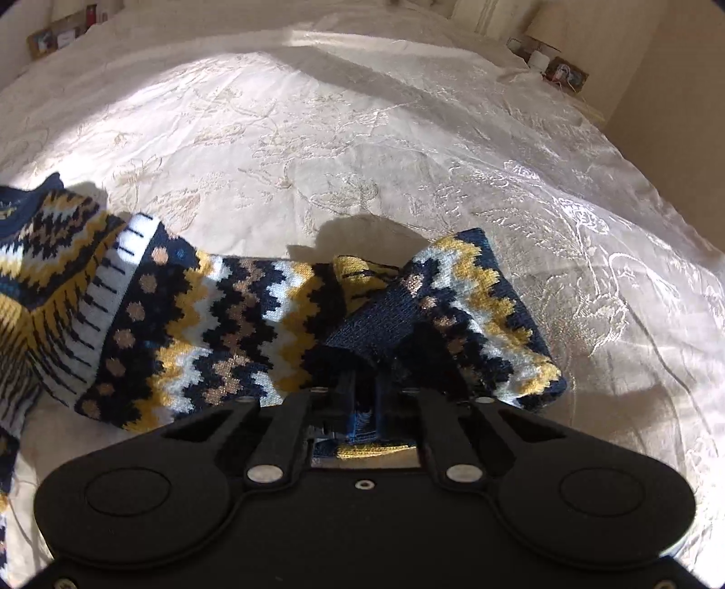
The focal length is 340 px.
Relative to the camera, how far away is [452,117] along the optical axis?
0.416m

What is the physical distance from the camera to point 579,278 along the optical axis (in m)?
0.172

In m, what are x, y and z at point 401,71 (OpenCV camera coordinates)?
(0.063, -0.423, 0.524)

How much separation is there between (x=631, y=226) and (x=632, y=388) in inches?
7.60

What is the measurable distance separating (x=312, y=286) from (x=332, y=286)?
1.2 cm

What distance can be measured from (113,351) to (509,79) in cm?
94.4

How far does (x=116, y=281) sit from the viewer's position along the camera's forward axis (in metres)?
0.154

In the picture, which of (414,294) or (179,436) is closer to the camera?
(179,436)

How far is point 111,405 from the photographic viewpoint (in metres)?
0.136

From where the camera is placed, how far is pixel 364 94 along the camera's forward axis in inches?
16.09

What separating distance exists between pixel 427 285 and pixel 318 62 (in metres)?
0.529

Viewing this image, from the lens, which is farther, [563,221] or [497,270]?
[563,221]

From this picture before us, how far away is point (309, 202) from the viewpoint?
0.239m

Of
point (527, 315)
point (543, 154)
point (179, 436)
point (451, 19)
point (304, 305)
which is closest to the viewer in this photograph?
point (179, 436)

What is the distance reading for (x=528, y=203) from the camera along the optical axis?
0.217m

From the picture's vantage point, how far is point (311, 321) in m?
0.185

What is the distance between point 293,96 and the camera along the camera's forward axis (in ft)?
1.225

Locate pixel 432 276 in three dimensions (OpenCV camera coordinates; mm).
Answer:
(32, -10, 164)

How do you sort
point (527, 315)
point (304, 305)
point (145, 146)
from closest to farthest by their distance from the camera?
point (527, 315)
point (304, 305)
point (145, 146)

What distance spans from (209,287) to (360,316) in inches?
4.02

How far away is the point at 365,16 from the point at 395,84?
0.647 metres

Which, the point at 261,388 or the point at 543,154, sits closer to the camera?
the point at 261,388

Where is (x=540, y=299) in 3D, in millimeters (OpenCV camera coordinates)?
(94, 1, 165)
